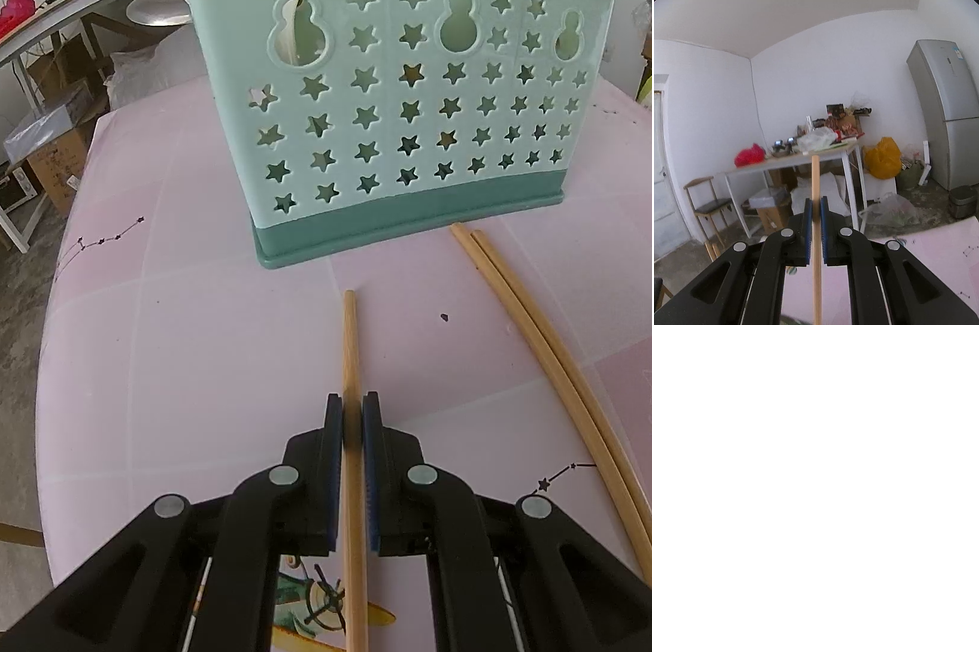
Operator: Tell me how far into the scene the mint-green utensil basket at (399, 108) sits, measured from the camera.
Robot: 12.2 centimetres.
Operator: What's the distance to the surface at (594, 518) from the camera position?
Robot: 9.4 centimetres.
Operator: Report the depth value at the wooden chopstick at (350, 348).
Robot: 14.2 centimetres.
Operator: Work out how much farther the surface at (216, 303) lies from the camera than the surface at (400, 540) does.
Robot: 10.0 centimetres.
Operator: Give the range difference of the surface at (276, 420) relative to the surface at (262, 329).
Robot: -2.2 centimetres.
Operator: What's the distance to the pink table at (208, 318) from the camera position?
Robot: 16.1 centimetres.
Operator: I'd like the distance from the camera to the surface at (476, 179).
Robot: 16.0 centimetres.
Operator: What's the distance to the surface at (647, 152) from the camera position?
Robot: 21.6 centimetres.
